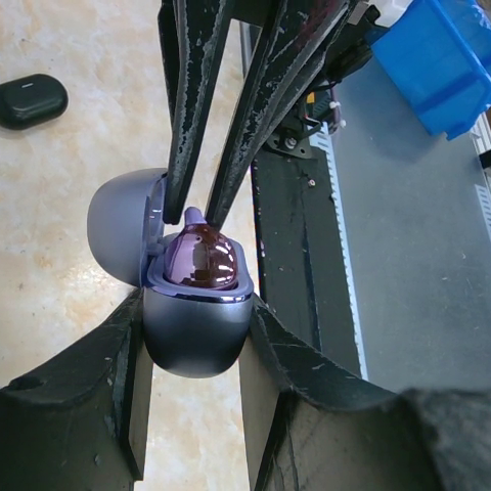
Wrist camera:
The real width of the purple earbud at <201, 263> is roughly 1.6 centimetres.
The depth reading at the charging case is 10.0 centimetres.
